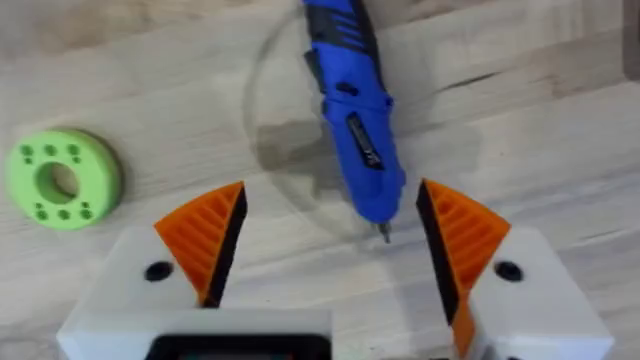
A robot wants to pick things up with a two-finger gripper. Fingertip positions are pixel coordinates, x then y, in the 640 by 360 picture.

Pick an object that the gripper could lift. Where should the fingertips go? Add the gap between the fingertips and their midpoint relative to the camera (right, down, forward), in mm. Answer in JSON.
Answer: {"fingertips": [[37, 121], [69, 173]], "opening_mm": 50, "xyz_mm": [-235, -23, 317]}

